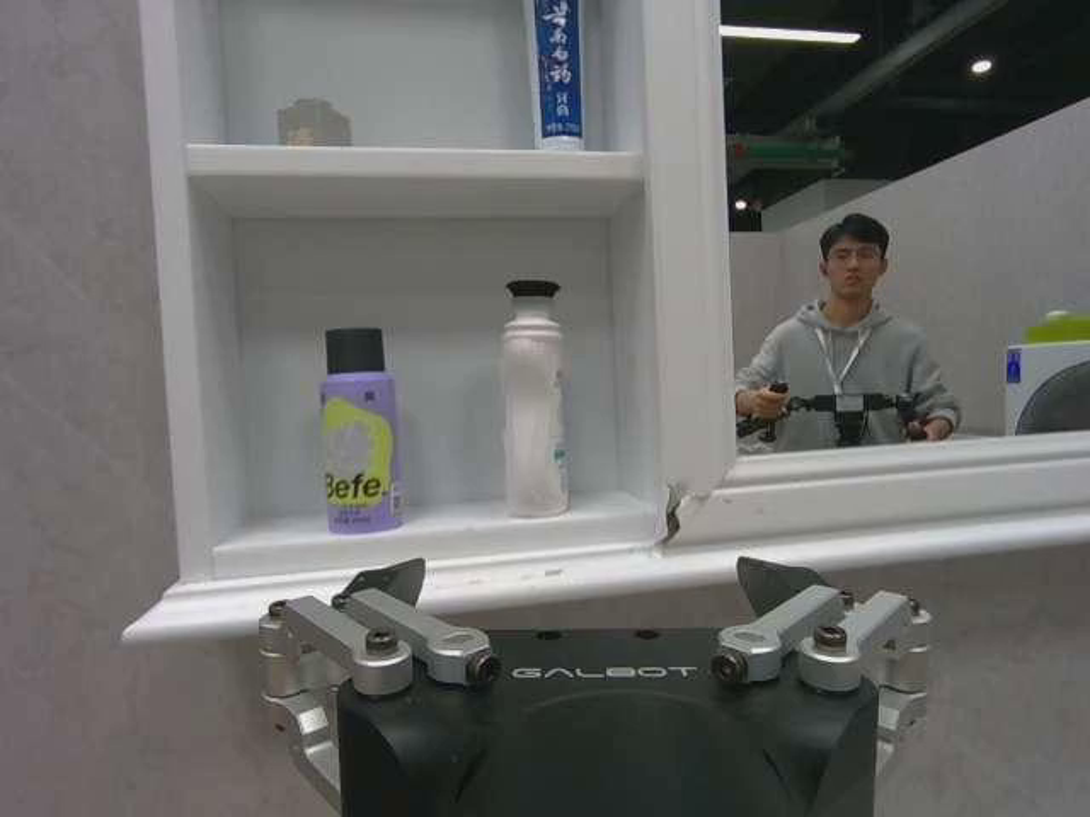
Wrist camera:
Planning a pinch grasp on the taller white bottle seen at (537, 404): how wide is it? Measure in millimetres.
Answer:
35 mm
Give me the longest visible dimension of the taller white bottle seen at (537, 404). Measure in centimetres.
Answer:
14.1 cm
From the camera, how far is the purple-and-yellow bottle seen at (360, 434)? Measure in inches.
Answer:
14.9 in
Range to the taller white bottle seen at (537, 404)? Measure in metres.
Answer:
0.398 m
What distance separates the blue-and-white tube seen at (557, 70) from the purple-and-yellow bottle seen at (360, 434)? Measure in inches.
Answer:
10.0 in
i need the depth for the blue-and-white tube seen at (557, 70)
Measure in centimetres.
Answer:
41.6 cm
